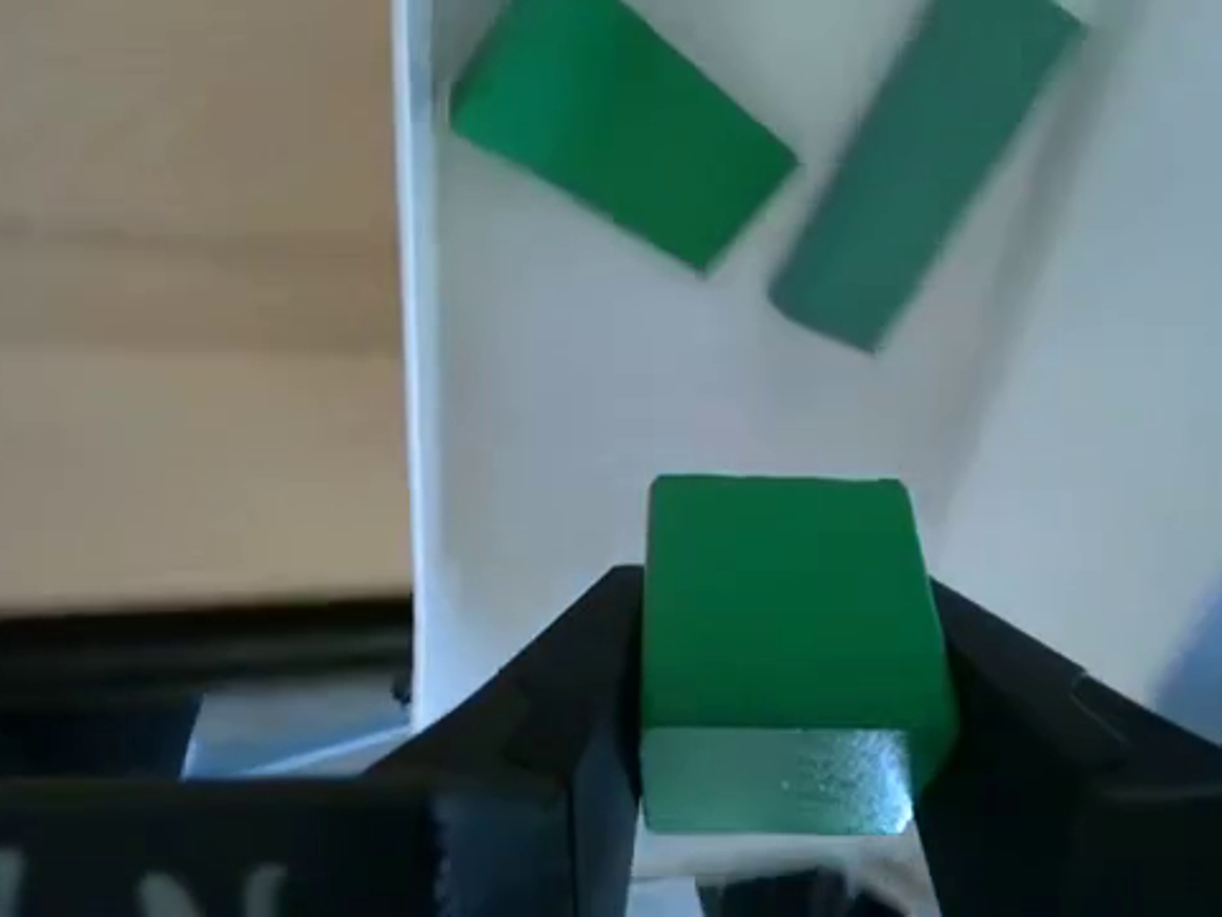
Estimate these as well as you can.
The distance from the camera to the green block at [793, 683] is 3.0 in.
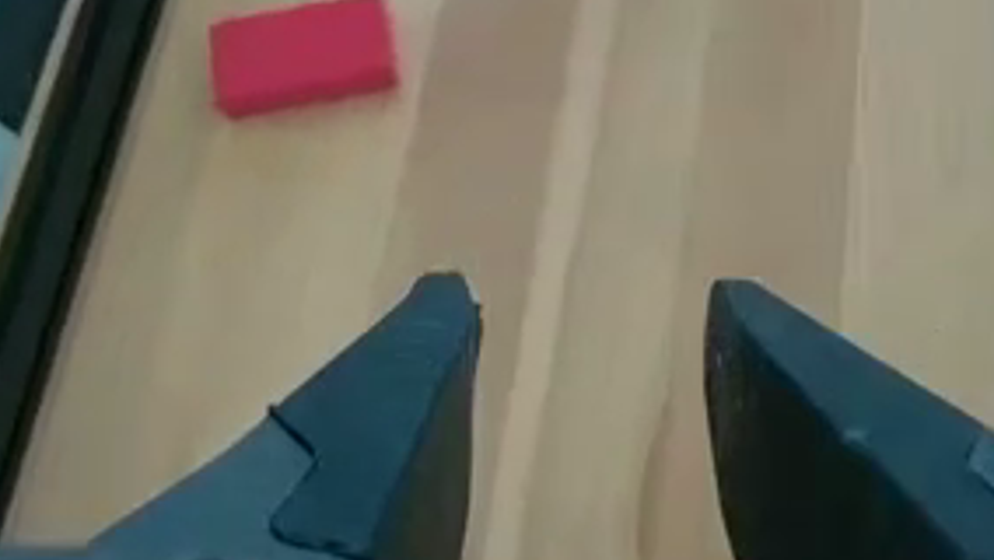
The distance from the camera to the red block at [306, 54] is 14.9 in.
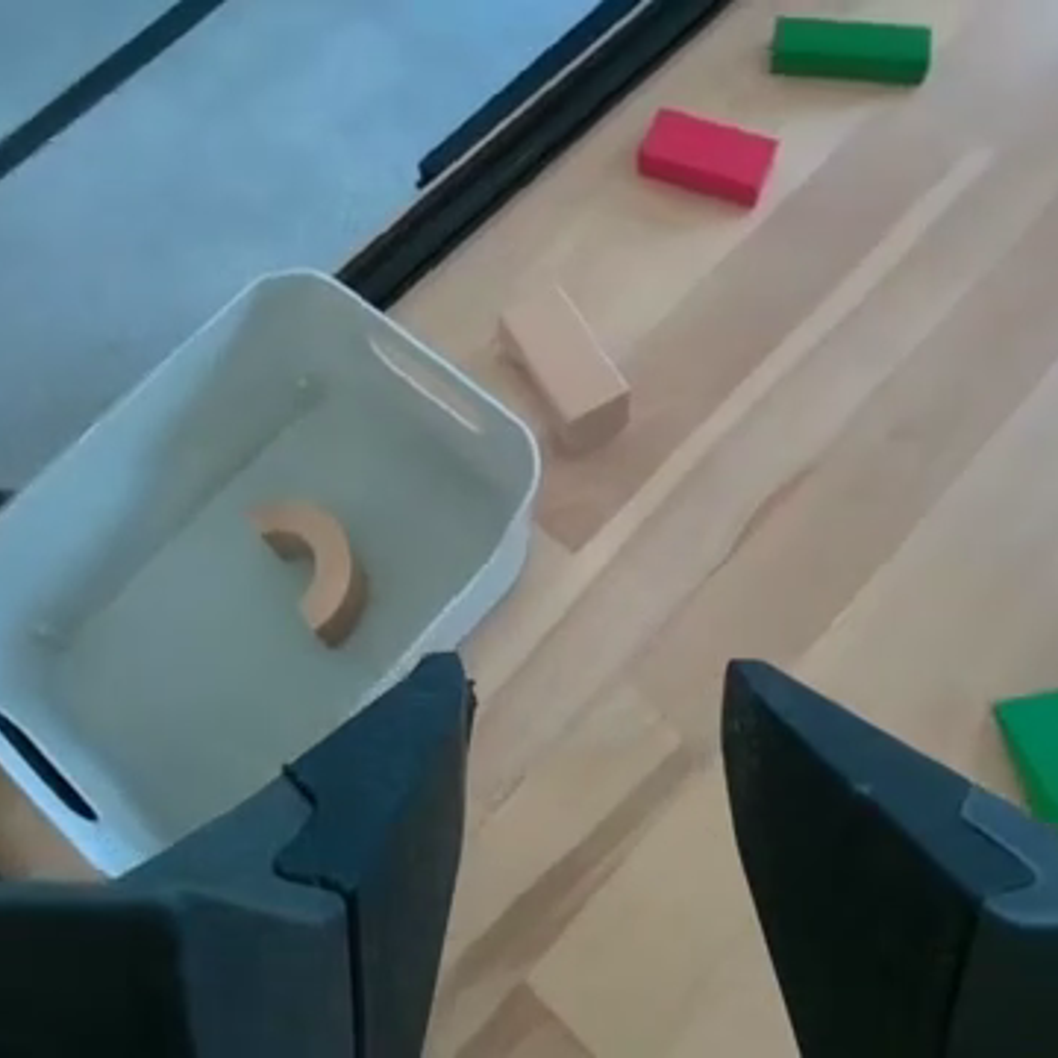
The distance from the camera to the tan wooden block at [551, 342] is 15.8 in.
